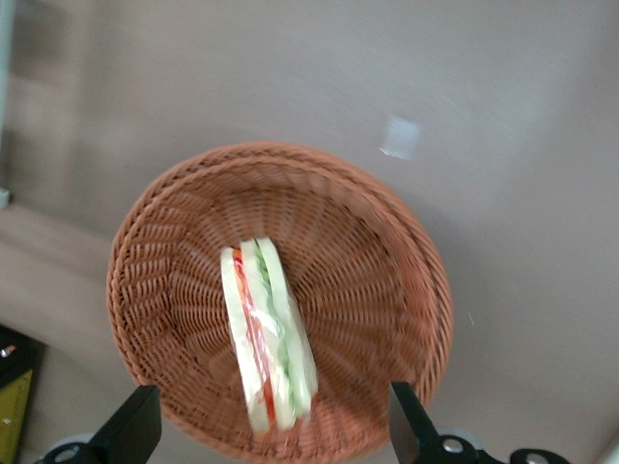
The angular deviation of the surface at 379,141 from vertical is 90°.
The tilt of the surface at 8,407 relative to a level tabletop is 88°.
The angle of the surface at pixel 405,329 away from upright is 30°.
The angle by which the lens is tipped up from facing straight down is 14°.
